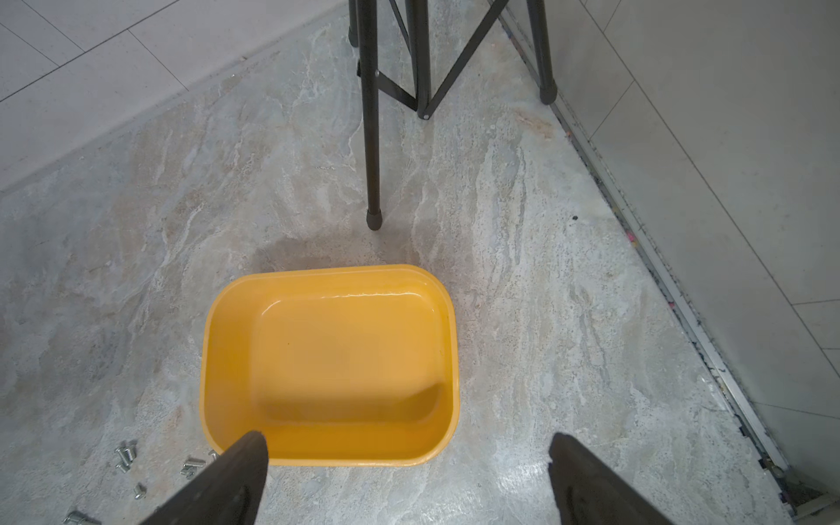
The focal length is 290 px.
In this image, how far are the gripper's fingertips from the yellow storage box at column 344, row 449?
A: 367 millimetres
B: 223 millimetres
B
